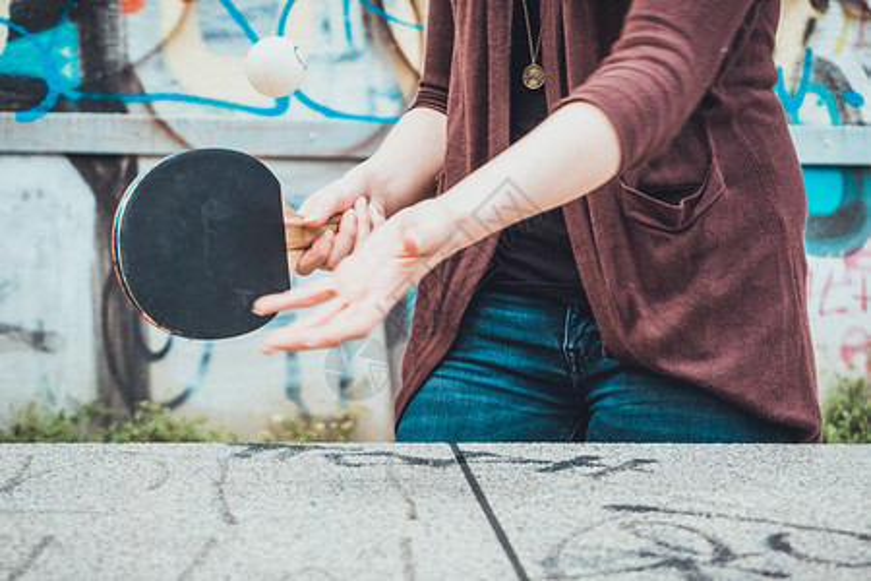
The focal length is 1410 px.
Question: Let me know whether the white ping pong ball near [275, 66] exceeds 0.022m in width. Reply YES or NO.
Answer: YES.

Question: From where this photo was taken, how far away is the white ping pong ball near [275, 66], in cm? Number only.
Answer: 92.1

